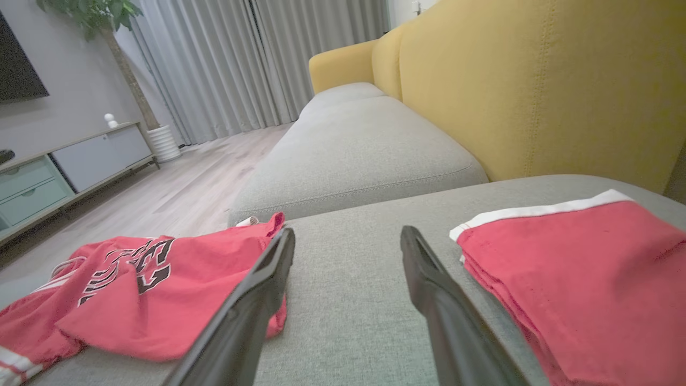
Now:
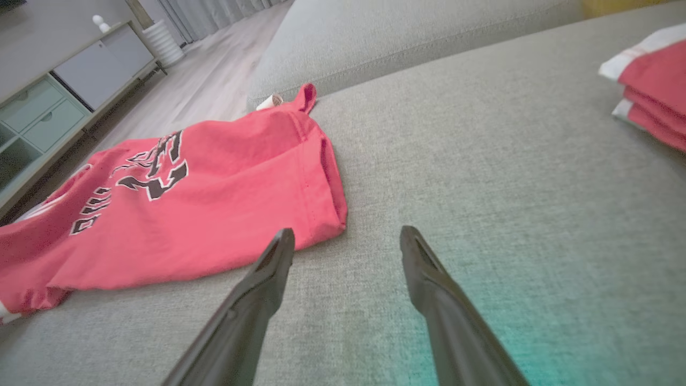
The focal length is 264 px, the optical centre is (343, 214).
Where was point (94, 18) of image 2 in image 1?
[106, 115]
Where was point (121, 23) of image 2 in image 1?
[129, 123]
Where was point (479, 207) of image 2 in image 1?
[370, 319]
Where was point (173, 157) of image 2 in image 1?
[159, 260]
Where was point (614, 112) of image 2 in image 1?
[460, 260]
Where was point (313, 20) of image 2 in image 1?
[294, 157]
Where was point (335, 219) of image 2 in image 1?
[275, 322]
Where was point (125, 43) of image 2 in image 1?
[128, 139]
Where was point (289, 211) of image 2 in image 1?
hidden
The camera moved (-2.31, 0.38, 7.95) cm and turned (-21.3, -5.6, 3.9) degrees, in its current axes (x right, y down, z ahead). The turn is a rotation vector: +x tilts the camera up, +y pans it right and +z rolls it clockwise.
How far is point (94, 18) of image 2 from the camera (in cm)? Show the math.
In image 1: (106, 115)
Lens distortion: too large to triangulate
Depth by eye: about 203.9 cm
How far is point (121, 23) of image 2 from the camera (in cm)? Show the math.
In image 1: (129, 123)
Lens distortion: too large to triangulate
Depth by eye: about 202.7 cm
